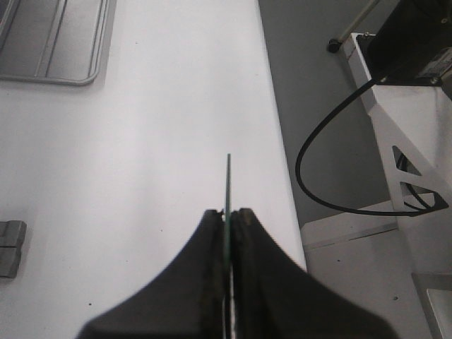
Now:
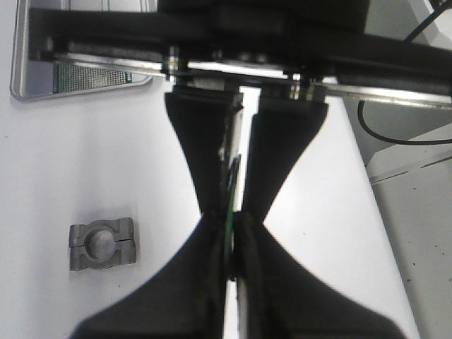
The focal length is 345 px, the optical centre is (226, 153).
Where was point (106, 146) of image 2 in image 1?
[19, 139]
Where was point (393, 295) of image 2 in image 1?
out of view
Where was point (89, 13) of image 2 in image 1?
moved
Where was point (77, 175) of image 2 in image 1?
out of view
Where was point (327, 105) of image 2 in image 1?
moved
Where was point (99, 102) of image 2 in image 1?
[24, 92]
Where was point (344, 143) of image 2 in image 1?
[279, 183]
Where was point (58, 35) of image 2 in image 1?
moved
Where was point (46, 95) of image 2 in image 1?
out of view
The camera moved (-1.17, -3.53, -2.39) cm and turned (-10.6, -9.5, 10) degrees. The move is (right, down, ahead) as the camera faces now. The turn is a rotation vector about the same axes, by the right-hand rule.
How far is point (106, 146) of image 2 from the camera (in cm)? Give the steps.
Match in image 1: (19, 139)
Lens distortion: small
With the camera's turn undone = (19, 139) rotated by (10.6, 9.5, -10) degrees = (83, 107)
Disparity in y = 107 - 146 = -39 px
Pixels from centre = 107 - 153 = -46 px
Depth = (focal length · move down - pixels from centre · move ahead) / disparity = (345 · (-3.53) - (-46) · (-2.39)) / (-39) = (-1217.85 - 109.94) / (-39) = -1327.79 / (-39) = 34.0 cm
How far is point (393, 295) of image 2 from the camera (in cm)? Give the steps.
Match in image 1: out of view, so can't triangulate
Depth by eye ≈ 28.5 cm
